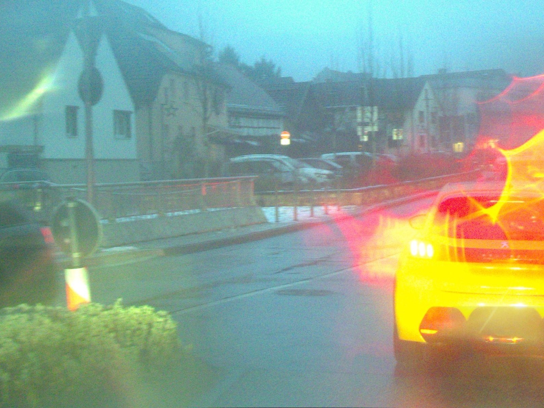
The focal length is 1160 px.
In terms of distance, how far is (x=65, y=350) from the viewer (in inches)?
326

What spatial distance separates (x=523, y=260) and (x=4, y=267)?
366cm

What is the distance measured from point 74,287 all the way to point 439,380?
2.69 m

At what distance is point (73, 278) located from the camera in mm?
8406

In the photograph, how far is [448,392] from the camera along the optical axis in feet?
26.7

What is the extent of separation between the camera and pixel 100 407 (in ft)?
25.8

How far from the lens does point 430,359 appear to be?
8.37 metres

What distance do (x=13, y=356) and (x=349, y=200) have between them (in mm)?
27502

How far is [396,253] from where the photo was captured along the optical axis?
342 inches

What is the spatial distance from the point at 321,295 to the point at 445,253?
18.1 feet

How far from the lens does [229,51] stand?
122ft

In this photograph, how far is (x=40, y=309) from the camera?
835 cm

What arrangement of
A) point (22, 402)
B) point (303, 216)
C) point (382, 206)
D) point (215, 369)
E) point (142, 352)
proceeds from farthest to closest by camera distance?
point (382, 206) > point (303, 216) > point (215, 369) > point (142, 352) > point (22, 402)

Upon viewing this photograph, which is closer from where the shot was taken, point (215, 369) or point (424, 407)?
point (424, 407)

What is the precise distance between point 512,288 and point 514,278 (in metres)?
0.07

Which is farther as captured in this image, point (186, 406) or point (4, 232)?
point (4, 232)

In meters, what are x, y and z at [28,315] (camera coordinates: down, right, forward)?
(0.78, -1.73, 8.29)

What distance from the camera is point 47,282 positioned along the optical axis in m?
8.42

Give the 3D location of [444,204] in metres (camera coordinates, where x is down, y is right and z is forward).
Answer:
(0.01, 1.31, 8.83)

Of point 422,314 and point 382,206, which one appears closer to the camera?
point 422,314

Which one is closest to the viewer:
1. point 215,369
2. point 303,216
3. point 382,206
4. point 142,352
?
point 142,352

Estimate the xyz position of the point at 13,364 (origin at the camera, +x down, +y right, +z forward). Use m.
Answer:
(1.04, -1.68, 7.61)

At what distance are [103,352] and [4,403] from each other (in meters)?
1.00
